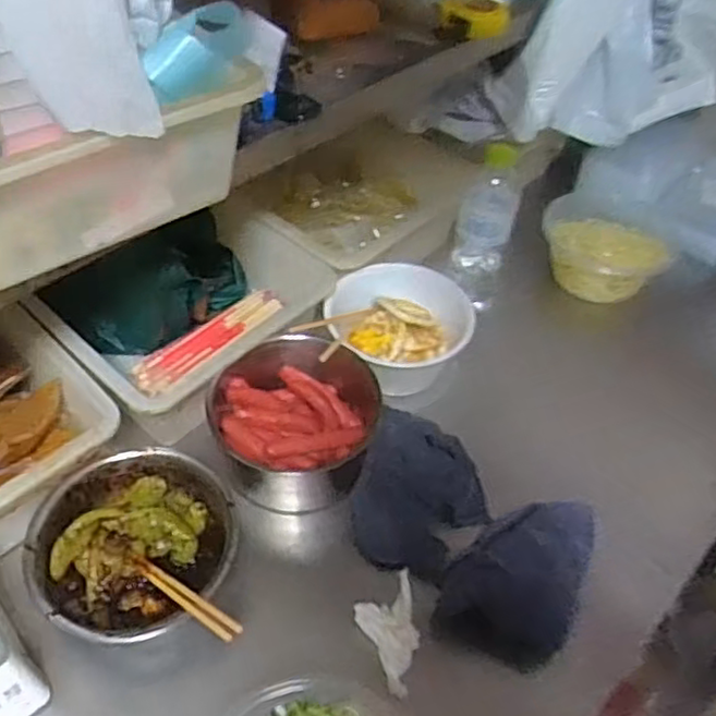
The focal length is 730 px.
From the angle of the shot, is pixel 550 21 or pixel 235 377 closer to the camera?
pixel 235 377

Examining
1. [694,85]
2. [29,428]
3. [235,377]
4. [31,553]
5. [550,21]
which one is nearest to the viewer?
[31,553]

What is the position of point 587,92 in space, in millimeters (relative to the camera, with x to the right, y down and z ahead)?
(304, -355, 979)

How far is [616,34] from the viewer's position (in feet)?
3.080

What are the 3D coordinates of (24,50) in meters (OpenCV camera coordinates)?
(-0.204, -0.188, 0.419)

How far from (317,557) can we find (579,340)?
0.478 metres

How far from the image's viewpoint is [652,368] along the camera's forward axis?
3.089ft

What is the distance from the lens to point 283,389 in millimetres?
799

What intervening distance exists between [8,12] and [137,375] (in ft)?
1.507

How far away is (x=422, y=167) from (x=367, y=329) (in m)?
0.324

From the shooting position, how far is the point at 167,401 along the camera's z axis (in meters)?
0.704

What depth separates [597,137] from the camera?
1.010 m

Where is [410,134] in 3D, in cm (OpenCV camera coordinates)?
(7.7, -33.0, 106.8)

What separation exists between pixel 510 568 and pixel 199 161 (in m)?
0.437

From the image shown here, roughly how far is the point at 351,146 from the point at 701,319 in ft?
1.761

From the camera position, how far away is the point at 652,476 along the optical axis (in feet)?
3.074

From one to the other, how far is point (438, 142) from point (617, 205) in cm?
27.1

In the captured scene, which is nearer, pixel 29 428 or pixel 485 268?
pixel 29 428

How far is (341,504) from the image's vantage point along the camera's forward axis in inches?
29.81

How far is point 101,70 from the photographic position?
0.439 meters

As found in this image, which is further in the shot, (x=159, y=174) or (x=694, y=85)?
(x=694, y=85)

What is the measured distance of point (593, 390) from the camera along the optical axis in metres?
0.994

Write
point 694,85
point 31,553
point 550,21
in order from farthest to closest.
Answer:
point 694,85
point 550,21
point 31,553
